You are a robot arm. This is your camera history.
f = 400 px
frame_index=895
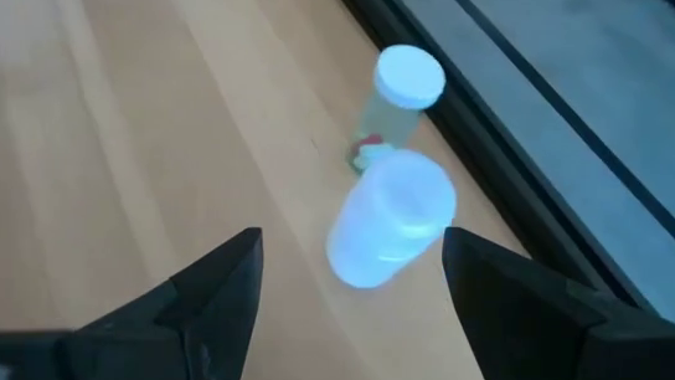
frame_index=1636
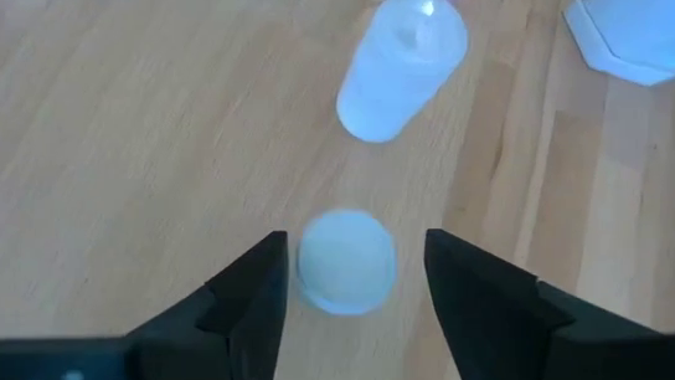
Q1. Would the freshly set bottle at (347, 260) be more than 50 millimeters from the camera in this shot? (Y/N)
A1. Y

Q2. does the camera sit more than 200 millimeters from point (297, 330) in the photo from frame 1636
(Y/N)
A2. N

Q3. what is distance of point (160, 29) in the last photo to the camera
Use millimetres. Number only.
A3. 177

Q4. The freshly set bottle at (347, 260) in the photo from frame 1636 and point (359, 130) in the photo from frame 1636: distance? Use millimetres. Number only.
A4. 84

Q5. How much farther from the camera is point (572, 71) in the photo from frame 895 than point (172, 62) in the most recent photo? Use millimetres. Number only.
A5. 1483

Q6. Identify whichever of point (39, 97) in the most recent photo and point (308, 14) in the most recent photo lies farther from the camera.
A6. point (308, 14) in the most recent photo

